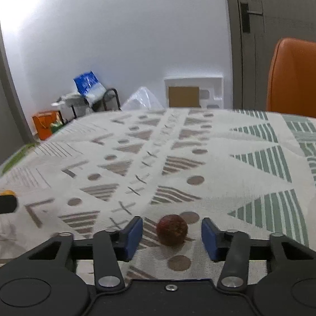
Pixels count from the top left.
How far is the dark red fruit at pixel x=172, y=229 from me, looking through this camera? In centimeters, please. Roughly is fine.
16cm
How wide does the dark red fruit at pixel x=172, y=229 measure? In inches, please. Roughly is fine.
1in
